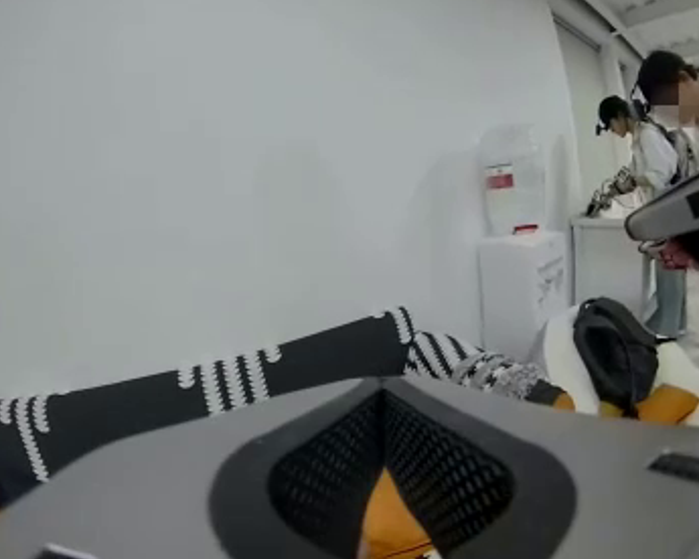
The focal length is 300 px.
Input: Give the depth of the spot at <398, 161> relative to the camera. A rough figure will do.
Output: Somewhere near 108 centimetres.
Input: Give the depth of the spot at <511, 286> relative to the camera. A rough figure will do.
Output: Somewhere near 116 centimetres.
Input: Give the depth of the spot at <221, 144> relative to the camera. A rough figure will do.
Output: Somewhere near 82 centimetres.
